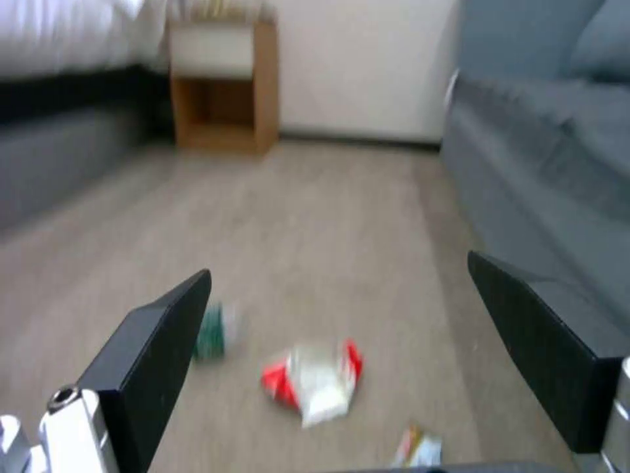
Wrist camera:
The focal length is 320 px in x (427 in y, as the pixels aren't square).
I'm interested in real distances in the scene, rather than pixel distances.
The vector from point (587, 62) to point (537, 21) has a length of 24.0 centimetres.
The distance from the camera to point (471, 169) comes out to 85.9 centimetres.
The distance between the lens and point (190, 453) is 41.3 centimetres.
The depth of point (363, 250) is 83.5 centimetres.
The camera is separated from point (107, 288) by 67.8 centimetres.
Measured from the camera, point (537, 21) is 120.3 centimetres away.
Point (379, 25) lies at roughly 147.5 centimetres from the camera.
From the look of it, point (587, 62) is 105.2 centimetres from the camera.
